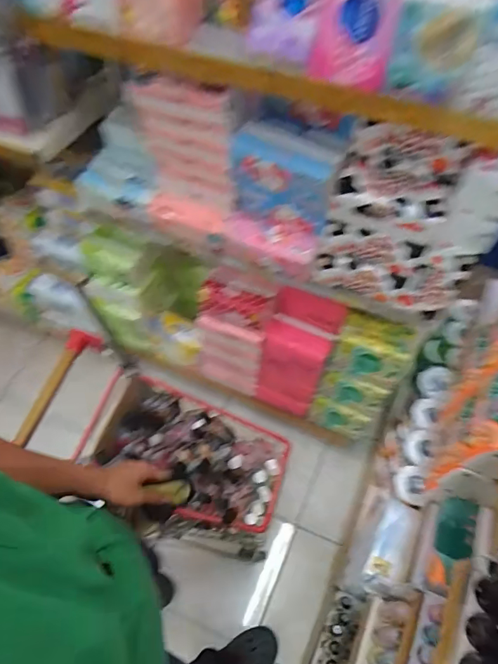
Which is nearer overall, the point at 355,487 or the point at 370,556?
the point at 370,556

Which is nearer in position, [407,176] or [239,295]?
[407,176]

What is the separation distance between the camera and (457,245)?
2.900 feet

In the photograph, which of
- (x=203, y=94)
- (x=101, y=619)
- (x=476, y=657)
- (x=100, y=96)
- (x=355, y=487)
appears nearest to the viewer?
(x=101, y=619)

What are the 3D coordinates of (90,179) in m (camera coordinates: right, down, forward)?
(-0.382, -0.348, 1.142)

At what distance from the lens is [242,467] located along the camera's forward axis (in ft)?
3.16

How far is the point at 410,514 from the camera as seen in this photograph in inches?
40.11

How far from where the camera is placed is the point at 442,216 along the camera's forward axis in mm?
855

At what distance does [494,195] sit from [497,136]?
0.266 feet

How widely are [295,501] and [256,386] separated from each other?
40.9 centimetres

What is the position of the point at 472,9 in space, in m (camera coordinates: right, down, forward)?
(0.273, -0.385, 0.653)

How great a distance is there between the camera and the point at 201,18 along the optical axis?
835 millimetres

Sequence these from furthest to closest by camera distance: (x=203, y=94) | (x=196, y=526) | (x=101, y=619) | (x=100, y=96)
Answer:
1. (x=100, y=96)
2. (x=196, y=526)
3. (x=203, y=94)
4. (x=101, y=619)

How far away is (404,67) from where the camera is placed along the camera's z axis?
0.69m

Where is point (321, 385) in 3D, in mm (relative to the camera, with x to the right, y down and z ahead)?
(208, 166, 1328)

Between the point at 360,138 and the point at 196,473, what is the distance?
70.2 cm

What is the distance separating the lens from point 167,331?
1.49 m

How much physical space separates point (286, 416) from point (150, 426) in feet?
2.20

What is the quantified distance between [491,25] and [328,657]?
1.24 m

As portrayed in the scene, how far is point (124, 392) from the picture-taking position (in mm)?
1022

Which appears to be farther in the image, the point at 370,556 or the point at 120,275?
the point at 120,275

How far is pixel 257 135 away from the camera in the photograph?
37.24 inches

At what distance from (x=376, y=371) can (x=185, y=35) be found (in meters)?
0.83
